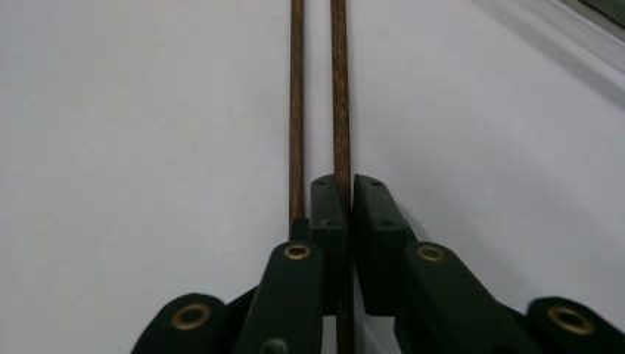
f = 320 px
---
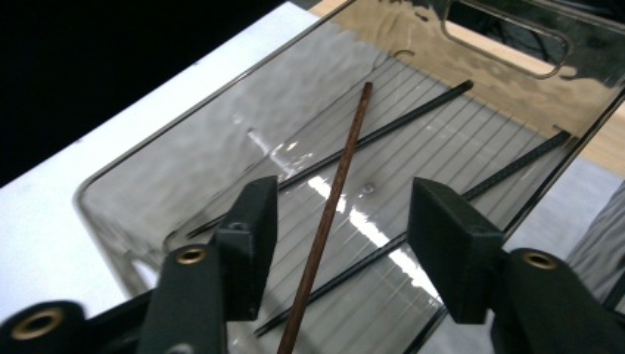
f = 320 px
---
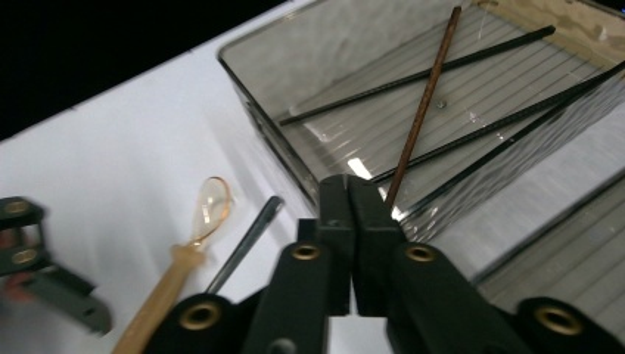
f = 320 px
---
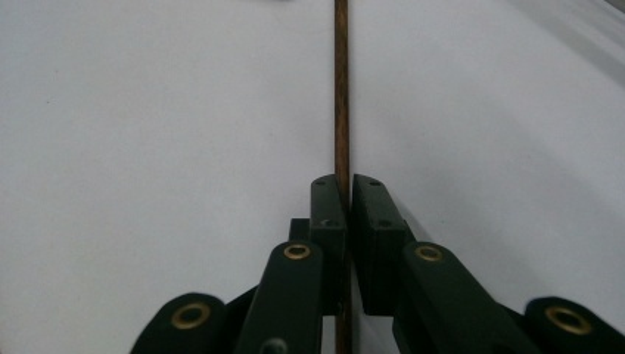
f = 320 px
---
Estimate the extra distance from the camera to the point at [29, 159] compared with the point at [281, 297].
75 mm.
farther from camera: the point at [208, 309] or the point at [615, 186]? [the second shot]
I think the point at [615, 186].
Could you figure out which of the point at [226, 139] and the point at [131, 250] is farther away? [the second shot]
The point at [226, 139], I'd say.
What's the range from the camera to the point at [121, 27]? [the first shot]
154 mm.
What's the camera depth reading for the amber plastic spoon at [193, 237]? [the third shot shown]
I'd estimate 218 mm.
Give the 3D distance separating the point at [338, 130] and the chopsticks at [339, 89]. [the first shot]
The distance is about 19 mm.
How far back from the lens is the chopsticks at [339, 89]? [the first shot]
Approximately 133 mm.
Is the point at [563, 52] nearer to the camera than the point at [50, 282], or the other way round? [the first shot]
the point at [50, 282]
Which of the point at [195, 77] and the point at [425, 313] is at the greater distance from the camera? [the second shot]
The point at [195, 77] is further.
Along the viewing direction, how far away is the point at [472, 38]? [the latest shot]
135 mm or so.
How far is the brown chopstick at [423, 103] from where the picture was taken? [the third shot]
Close to 241 mm.
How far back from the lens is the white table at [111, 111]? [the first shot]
About 135 mm from the camera.
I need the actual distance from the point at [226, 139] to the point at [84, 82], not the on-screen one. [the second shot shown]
That's roughly 207 mm.
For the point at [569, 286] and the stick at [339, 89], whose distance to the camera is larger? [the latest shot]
The stick at [339, 89], by depth.
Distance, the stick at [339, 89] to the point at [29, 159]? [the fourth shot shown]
Roughly 130 mm in a straight line.
